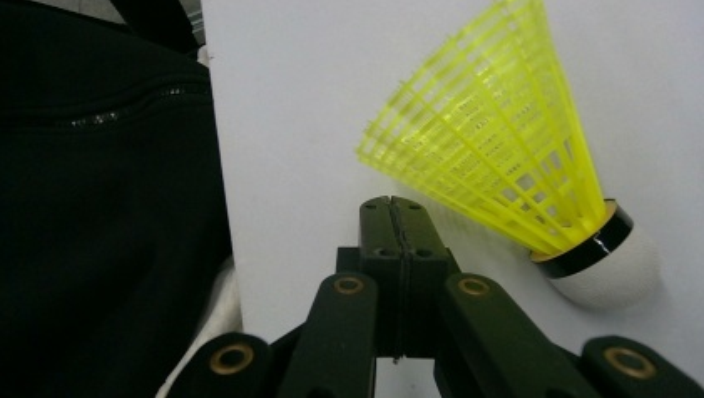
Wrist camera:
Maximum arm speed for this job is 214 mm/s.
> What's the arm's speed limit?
214 mm/s
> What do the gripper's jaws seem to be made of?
Dark plastic or metal
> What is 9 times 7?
Nine times seven is 63.
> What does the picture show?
A closed dark gripper points at a white surface with a yellow shuttlecock lying on it, and black fabric with a zip is at the left.
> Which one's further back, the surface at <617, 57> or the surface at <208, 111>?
It would be the surface at <208, 111>.
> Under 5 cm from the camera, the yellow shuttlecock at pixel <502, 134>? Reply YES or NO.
NO
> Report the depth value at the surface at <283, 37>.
The depth is 17.0 cm.
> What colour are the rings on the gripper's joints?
Brass or gold
